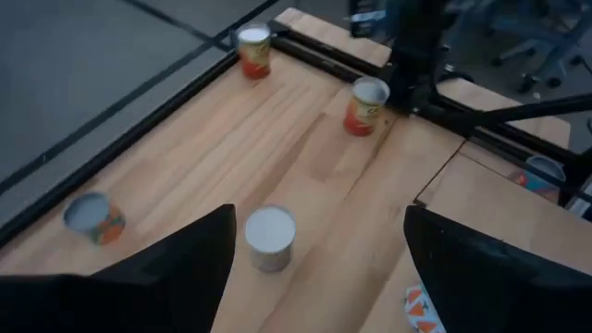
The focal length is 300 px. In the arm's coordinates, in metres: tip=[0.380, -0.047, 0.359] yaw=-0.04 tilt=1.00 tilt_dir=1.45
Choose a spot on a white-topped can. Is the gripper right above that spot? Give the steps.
White-topped can: pixel (270, 228)
Spot straight below the gripper: below the picture
Offset right in the picture ~ -0.015 m
Offset up in the picture ~ 0.125 m
Picture right, in the arm's axes = (cos(yaw), sin(yaw)) = (cos(-0.04), sin(-0.04)) = (0.999, -0.040)
Picture up, in the arm's axes = (-sin(yaw), cos(yaw)) = (0.040, 0.999)
Move = offset right * picture right + offset up * picture up = -0.015 * (0.999, -0.040) + 0.125 * (0.040, 0.999) = (-0.010, 0.125) m
Goal = tip + move = (0.380, -0.047) + (-0.010, 0.125) = (0.370, 0.078) m
Length of the move = sqrt((-0.010)**2 + 0.125**2) = 0.125 m
Lined up (within 0.02 m)? 0.125 >= 0.02, so no
